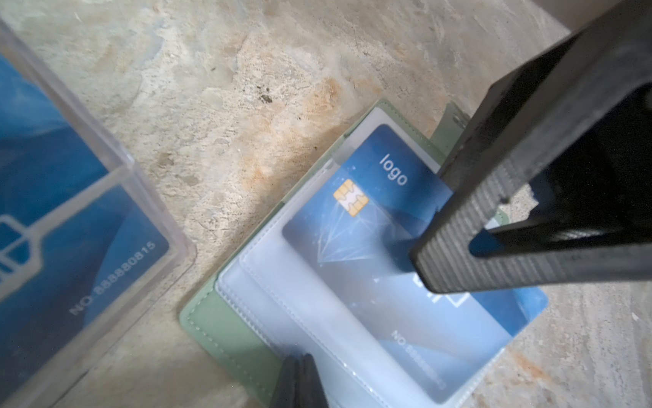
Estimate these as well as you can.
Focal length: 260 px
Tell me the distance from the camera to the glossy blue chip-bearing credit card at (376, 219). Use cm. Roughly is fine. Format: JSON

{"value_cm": 9}

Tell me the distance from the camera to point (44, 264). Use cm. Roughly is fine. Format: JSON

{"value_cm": 5}

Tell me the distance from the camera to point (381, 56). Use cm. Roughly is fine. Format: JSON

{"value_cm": 20}

